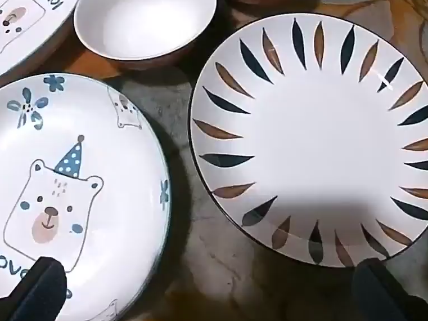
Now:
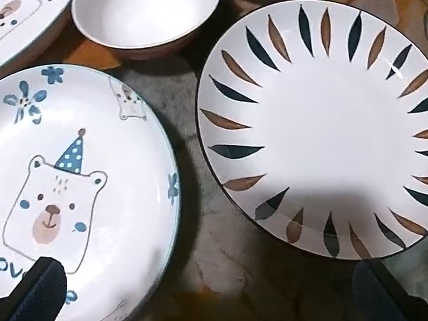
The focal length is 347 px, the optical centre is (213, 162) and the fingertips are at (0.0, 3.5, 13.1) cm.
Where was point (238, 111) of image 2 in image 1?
[230, 122]
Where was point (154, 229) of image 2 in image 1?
[146, 233]
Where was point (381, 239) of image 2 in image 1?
[366, 248]
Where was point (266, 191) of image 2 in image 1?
[254, 199]
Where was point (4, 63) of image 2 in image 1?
[8, 70]
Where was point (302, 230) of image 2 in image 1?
[288, 237]
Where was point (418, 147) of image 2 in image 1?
[406, 159]
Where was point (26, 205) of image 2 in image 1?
[26, 206]
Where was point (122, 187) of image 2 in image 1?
[117, 191]
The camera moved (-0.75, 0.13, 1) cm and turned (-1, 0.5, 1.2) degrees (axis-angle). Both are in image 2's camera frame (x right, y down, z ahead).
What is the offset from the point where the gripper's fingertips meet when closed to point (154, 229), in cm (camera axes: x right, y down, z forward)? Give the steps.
Same point in image 1: (146, 233)
Lens distortion: small
Without the rotation = (146, 233) rotated by (1, -0.5, -1.2) degrees = (145, 228)
Shift in x = 145 - 154 = -9 px, too small to triangulate
Depth ≈ 20.2 cm
Right of the camera = (x - centre x) × depth / focal length = (154 - 213) × 20.2 / 347 = -3.4 cm
Down from the camera = (y - centre y) × depth / focal length = (229 - 162) × 20.2 / 347 = 3.9 cm
From the fingertips = (right, down, depth) - fingertips = (-3.4, 3.9, 20.2) - (0.0, 3.5, 13.1) = (-3.4, 0.4, 7.1) cm
Would closing now pinch that exact spot? no
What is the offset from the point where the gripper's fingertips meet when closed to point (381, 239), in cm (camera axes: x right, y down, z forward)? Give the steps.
Same point in image 1: (366, 248)
Lens distortion: too large to triangulate
Depth ≈ 20.2 cm
Right of the camera ≈ 10.9 cm
Down from the camera ≈ 5.0 cm
From the fingertips = (right, down, depth) - fingertips = (10.9, 5.0, 20.2) - (0.0, 3.5, 13.1) = (10.9, 1.5, 7.1) cm
Would closing now pinch that exact spot? no
